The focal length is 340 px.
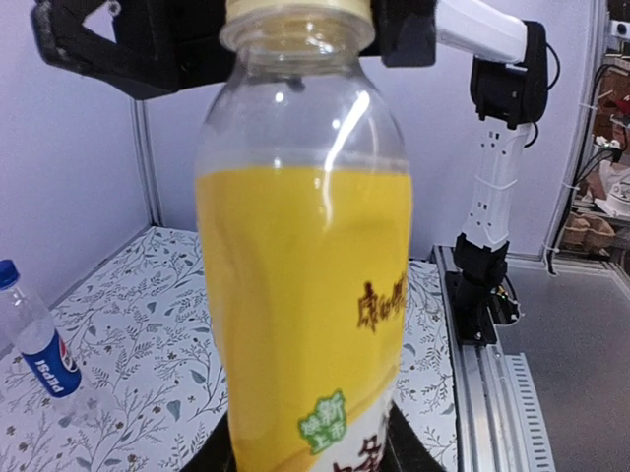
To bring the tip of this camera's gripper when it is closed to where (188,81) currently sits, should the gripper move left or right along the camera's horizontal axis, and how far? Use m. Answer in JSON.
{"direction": "left", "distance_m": 0.055}

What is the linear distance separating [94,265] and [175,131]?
377mm

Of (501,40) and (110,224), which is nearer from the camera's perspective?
(501,40)

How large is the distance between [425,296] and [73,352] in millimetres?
623

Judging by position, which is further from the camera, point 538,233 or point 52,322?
point 538,233

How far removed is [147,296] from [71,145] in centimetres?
35.1

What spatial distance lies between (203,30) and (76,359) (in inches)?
20.45

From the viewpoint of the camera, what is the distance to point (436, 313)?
54.9cm

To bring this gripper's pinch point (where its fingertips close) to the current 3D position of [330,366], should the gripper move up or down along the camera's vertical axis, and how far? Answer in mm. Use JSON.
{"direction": "up", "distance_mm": 32}

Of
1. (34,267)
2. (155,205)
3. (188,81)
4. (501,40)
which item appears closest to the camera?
(188,81)

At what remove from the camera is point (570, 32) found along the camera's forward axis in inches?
18.11

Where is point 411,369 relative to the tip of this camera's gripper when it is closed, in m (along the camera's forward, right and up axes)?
(0.345, 0.143, -0.145)

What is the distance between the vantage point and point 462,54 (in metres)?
0.551

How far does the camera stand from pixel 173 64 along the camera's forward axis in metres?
0.124

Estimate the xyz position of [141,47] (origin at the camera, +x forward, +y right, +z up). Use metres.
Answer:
(0.107, -0.067, 0.073)

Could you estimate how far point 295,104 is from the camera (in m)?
0.049

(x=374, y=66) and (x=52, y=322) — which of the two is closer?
(x=52, y=322)

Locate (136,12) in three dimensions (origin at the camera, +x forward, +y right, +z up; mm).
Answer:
(98, -68, 85)

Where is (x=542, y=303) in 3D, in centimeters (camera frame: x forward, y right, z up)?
(55.4, 46.4, -14.3)

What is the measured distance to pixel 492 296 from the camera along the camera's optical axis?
1.832 ft

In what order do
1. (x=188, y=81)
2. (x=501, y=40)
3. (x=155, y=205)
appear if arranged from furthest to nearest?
(x=155, y=205)
(x=501, y=40)
(x=188, y=81)

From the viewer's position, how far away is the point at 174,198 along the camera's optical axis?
833 mm

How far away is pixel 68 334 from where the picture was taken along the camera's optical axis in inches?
17.90

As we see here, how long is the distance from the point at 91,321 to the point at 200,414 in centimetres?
29.0

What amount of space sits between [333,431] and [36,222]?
2.239 ft

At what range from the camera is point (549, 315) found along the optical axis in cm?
52.0

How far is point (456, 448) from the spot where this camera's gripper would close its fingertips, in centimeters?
35.3
